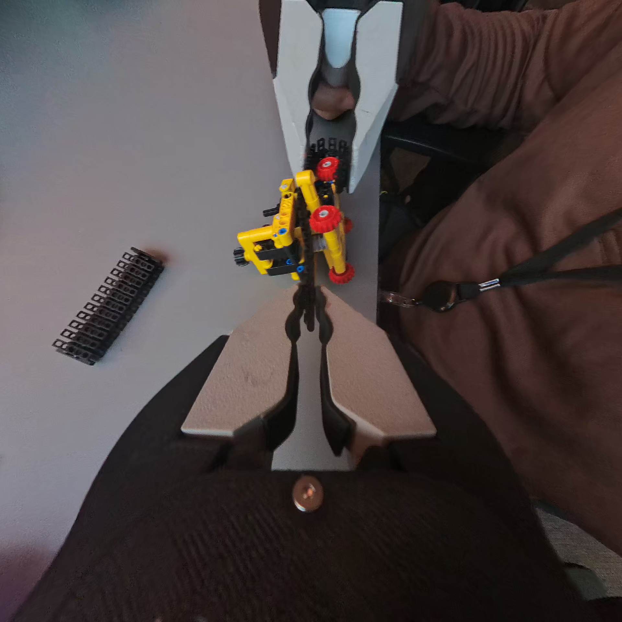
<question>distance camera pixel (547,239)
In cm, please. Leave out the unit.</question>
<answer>20.6</answer>
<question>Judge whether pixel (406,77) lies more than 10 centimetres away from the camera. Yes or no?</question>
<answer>Yes</answer>
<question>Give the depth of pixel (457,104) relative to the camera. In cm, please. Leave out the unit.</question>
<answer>30.3</answer>
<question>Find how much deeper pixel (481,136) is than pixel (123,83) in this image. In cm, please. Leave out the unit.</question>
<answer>13.6</answer>
